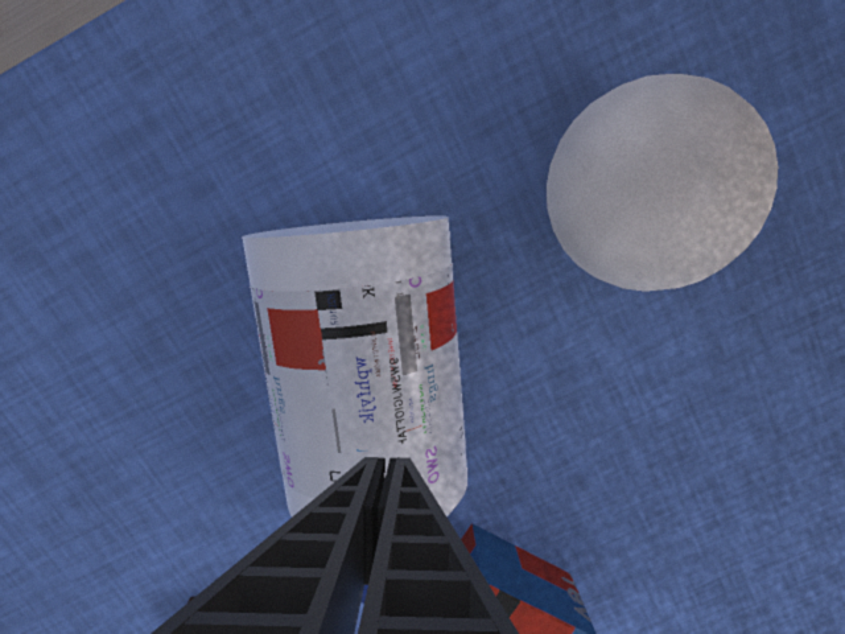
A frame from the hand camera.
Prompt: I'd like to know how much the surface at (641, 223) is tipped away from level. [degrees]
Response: 36

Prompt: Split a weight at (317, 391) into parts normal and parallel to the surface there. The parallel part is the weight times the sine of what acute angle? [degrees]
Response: 18

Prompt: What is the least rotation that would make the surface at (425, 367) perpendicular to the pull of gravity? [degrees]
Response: 41

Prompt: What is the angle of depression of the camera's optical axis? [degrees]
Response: 77

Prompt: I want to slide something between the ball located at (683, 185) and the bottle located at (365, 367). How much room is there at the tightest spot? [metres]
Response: 0.03

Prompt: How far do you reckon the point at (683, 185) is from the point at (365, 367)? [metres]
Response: 0.10

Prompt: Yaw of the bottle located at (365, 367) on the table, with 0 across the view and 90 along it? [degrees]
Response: 85

